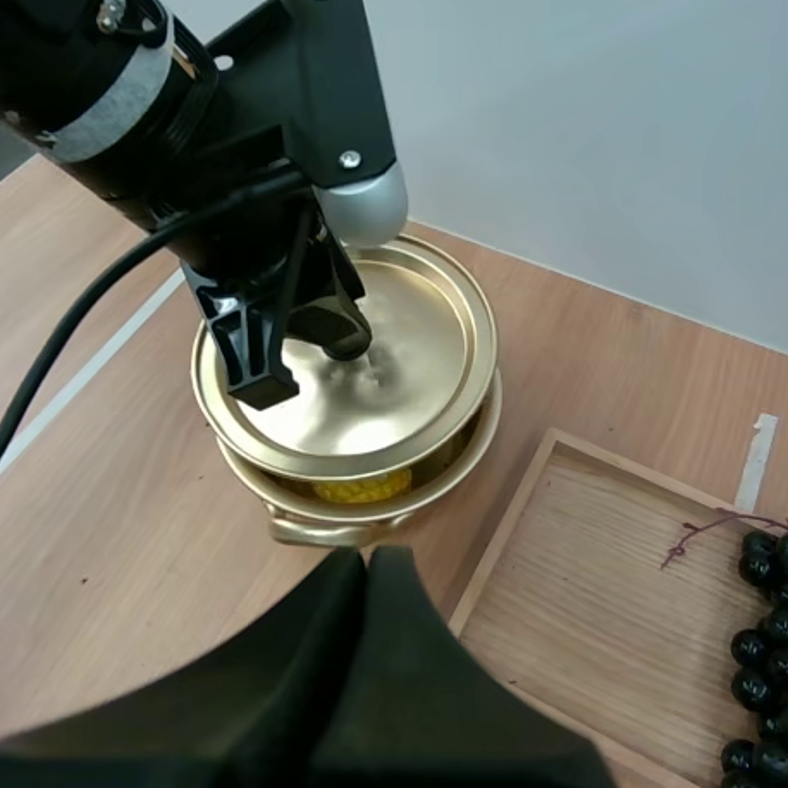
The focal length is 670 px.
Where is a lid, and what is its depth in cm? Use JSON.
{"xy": [374, 413], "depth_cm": 35.1}
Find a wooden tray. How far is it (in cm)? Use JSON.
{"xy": [609, 640], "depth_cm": 36.9}
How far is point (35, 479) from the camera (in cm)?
43.5
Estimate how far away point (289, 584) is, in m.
0.396
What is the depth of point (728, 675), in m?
0.359
